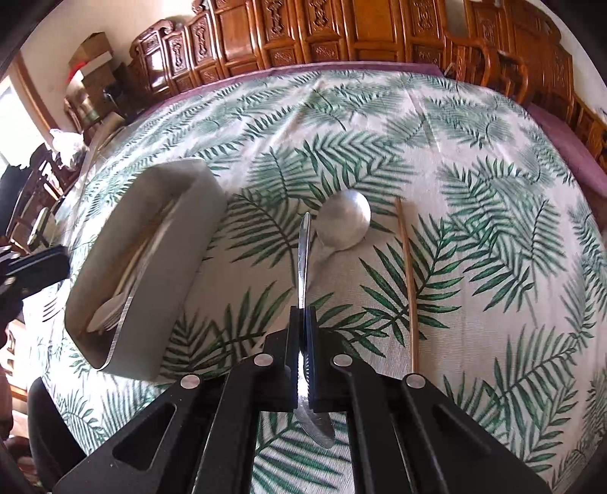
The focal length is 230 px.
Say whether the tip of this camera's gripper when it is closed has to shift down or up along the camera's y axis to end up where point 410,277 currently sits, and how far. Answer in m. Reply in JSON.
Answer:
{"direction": "up", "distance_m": 0.022}

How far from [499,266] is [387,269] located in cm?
10.2

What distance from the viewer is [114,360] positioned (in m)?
0.109

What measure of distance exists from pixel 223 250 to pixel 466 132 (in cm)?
34.4

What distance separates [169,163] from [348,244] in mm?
206

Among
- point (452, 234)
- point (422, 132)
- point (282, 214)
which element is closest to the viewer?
point (452, 234)

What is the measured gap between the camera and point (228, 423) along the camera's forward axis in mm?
47

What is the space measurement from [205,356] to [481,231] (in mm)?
250

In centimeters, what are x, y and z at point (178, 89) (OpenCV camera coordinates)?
(-81.7, -111.0, 109.4)

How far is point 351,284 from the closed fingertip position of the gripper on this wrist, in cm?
5.1

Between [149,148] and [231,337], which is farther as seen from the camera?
[149,148]

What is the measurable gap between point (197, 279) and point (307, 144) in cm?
19.6

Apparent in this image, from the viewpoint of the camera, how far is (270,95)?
377 millimetres

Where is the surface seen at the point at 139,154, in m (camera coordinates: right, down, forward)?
(-0.370, -0.232, 0.398)

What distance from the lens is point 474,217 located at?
0.551ft

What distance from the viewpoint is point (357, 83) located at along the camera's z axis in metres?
0.352

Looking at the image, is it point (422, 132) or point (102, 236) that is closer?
point (102, 236)

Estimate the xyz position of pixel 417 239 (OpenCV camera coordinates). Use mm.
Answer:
(92, -14, 170)

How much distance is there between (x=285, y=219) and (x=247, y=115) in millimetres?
263

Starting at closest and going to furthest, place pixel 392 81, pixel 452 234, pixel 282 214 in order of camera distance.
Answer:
pixel 452 234 < pixel 282 214 < pixel 392 81

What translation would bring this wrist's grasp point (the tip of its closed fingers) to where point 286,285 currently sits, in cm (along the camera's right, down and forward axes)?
(-1.3, -1.5, 4.3)

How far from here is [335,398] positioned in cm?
6.3

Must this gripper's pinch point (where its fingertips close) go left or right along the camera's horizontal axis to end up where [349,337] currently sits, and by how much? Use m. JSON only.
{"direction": "right", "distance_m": 0.030}

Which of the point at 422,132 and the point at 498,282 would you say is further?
the point at 422,132

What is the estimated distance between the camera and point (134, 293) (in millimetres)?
129

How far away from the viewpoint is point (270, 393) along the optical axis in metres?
0.066

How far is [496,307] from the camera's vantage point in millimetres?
127
